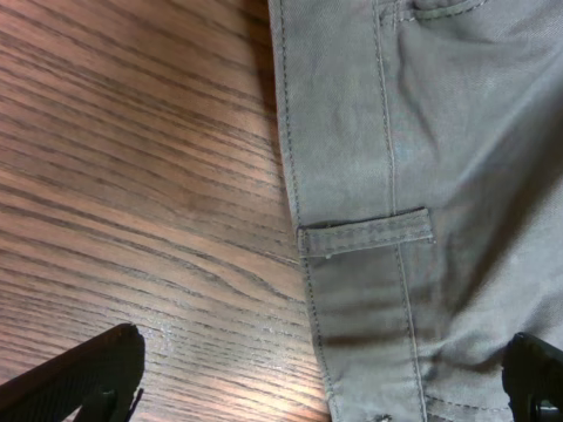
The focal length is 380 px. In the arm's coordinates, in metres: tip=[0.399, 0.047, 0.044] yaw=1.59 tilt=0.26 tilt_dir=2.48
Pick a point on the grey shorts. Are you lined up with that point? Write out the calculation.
Grey shorts: pixel (490, 117)
Spot straight below the gripper: (302, 268)
Error right in the picture ≈ 0.068 m
Error up in the picture ≈ 0.056 m
Picture right, in the arm's axes = (cos(yaw), sin(yaw)) = (cos(1.59), sin(1.59)) = (-0.019, 1.000)
Picture up, in the arm's axes = (-sin(yaw), cos(yaw)) = (-1.000, -0.019)
Move = error right × picture right + error up × picture up = 0.068 × (-0.019, 1.000) + 0.056 × (-1.000, -0.019) = (-0.057, 0.067) m
Target = tip + move = (0.399, 0.047) + (-0.057, 0.067) = (0.342, 0.114) m
Length of the move = √((-0.057)² + 0.067²) = 0.088 m
Lined up (within 0.02 m)? 0.088 ≥ 0.02, so no
